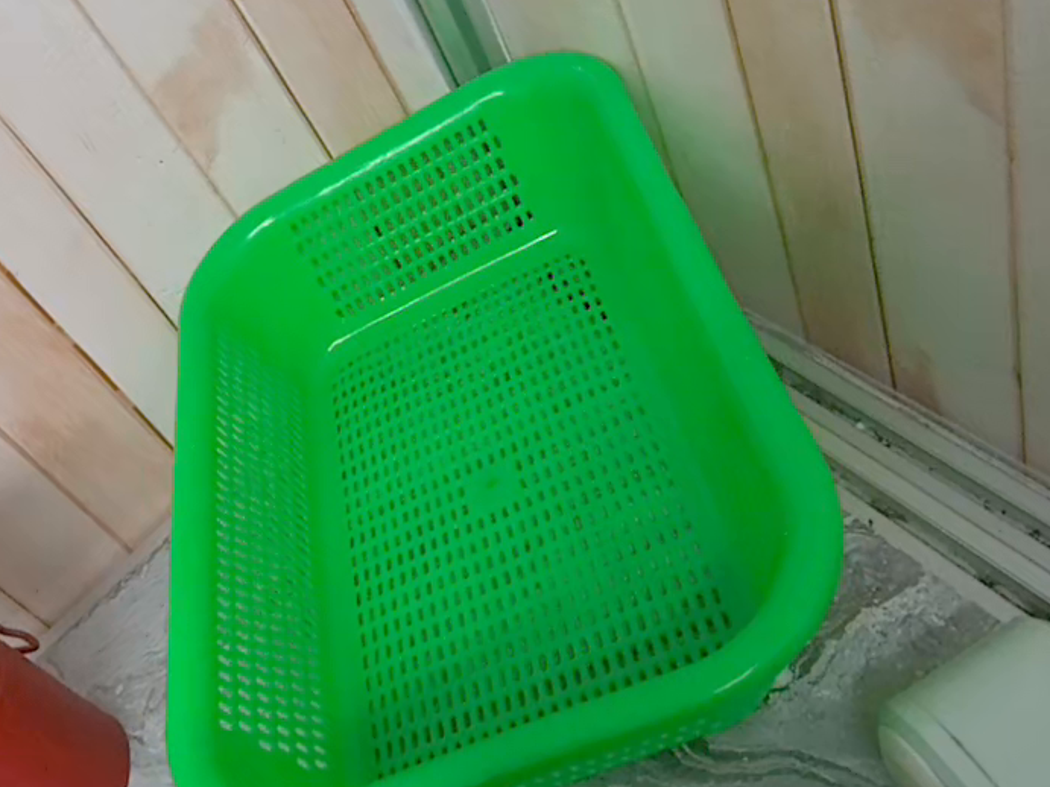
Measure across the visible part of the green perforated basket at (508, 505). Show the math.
Physical size ≈ 26.7 cm
Edges: (171, 632), (747, 325)
Size in the image = sqrt((747 - 171)^2 + (632 - 325)^2) = 653 px
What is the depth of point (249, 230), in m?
0.601
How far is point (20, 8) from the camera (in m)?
0.515
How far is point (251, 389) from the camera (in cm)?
58.0
